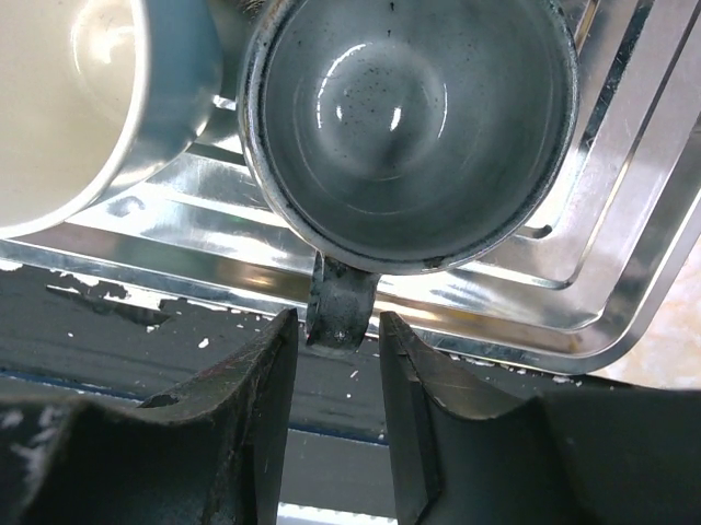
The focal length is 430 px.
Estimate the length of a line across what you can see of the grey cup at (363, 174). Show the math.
True size ≈ 7.5 cm
Endpoints: (254, 174), (556, 174)
Size in pixels = 556 - 254 = 302 px
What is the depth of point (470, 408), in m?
0.07
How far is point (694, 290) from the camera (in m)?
0.22
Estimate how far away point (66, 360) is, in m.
0.21
